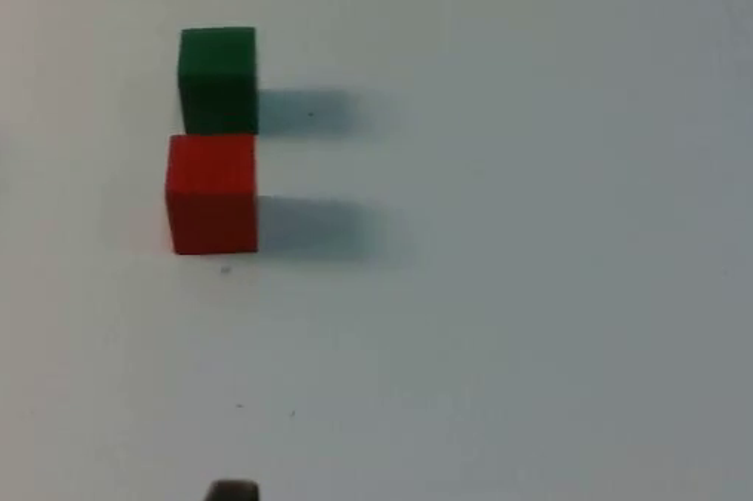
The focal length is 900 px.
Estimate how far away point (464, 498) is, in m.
0.43
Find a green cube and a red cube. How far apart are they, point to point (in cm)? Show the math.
Green cube: at (217, 57), depth ~ 56.2 cm
Red cube: at (211, 171), depth ~ 50.3 cm
Gap in the image plane ~ 7.9 cm
Depth gap = 56.2 - 50.3 = 5.9 cm
Total distance = sqrt(gap in the image plane**2 + depth gap**2) = sqrt(7.9**2 + 5.9**2) = 9.9 cm
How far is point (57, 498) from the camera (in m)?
0.43
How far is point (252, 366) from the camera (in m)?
0.48
